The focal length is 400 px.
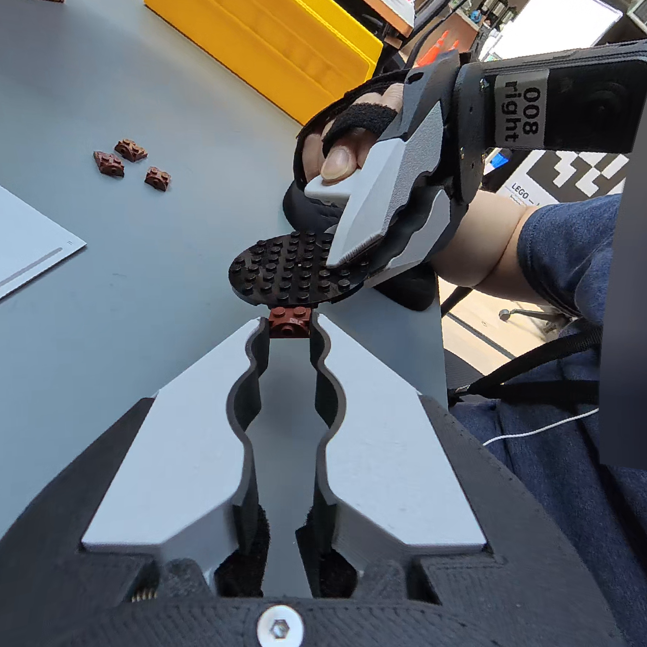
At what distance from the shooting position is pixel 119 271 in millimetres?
228

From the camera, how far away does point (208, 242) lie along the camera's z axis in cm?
29.1

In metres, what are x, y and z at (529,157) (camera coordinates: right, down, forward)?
(0.416, -0.335, 0.886)

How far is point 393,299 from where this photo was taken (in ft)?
1.30

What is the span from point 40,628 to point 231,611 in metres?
0.03

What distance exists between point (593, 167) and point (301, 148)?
2.553ft

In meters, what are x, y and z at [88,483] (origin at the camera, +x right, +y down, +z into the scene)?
(-0.044, 0.030, 0.069)

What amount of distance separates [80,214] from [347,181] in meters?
0.16

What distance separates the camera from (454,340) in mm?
2104

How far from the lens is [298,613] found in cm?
4.9

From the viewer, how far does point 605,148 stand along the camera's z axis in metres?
0.22

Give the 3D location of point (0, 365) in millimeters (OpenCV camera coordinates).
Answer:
(-141, 18, 160)

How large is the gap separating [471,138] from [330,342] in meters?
0.18

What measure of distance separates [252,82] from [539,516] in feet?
1.92

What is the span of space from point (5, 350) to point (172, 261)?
115 mm

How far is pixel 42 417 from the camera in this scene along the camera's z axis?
0.16 meters

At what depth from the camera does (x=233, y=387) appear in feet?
0.31

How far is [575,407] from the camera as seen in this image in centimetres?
28.3
